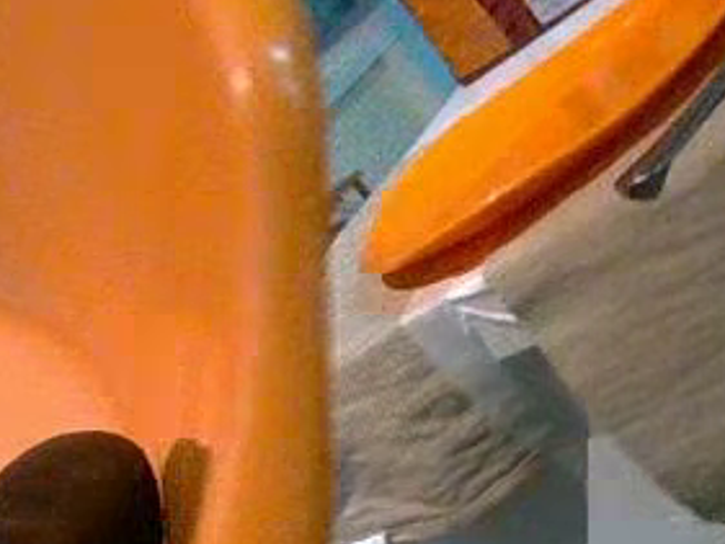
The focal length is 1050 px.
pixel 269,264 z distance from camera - 6 centimeters
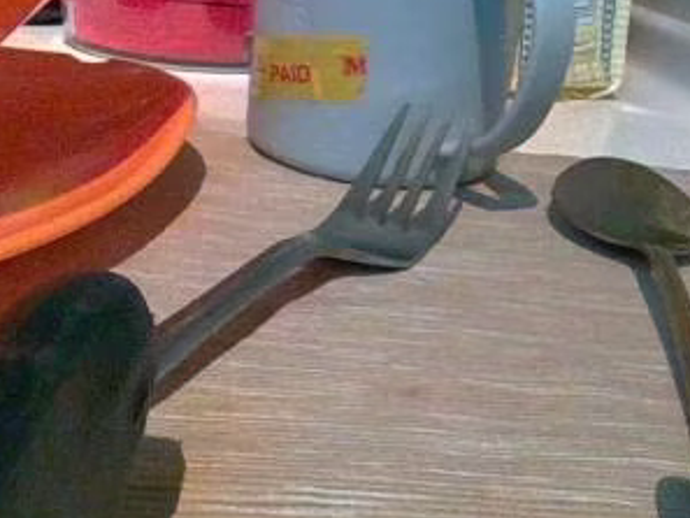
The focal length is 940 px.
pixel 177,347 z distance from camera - 15 centimeters
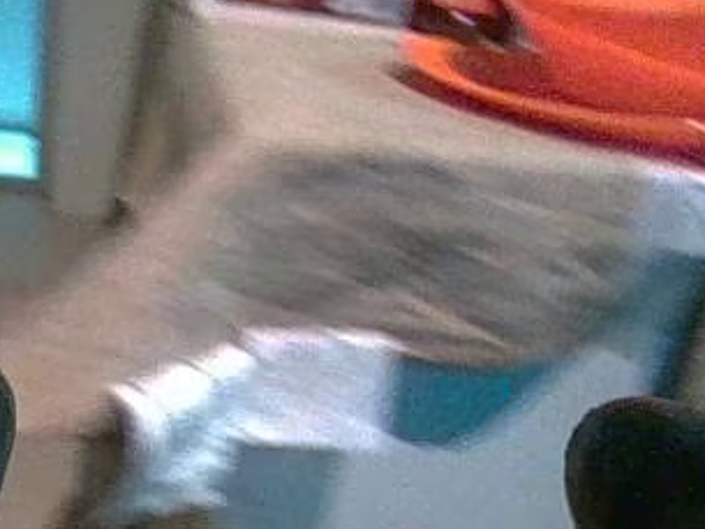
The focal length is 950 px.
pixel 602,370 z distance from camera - 49 centimeters
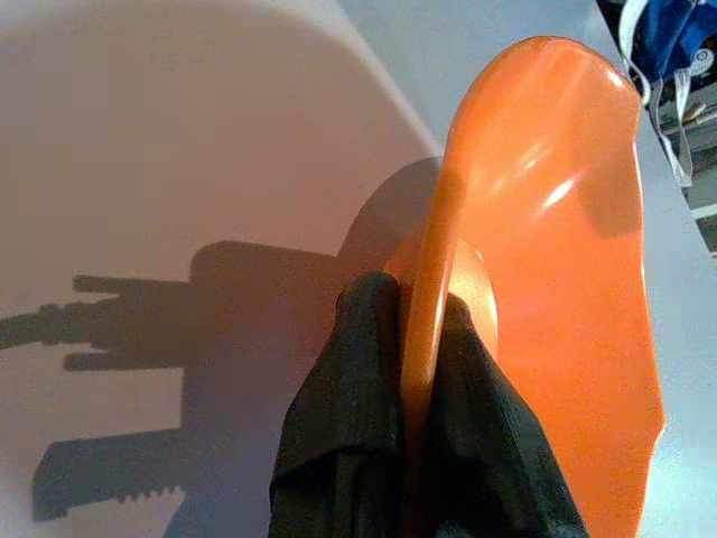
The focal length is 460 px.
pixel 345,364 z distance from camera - 7 centimeters
